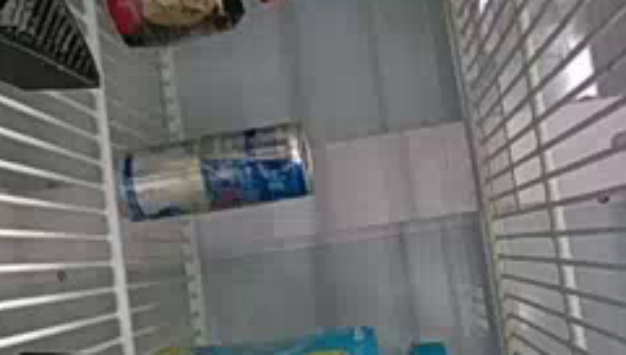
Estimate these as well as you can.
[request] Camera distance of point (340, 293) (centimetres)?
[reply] 54.4 cm.
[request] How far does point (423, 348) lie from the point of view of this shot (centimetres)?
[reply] 36.8 cm.
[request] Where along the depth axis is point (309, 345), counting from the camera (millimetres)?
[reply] 367 mm.
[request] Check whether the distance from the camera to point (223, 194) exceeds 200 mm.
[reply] Yep.
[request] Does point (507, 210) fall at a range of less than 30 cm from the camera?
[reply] Nope.
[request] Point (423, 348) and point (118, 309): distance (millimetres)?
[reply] 202 mm.
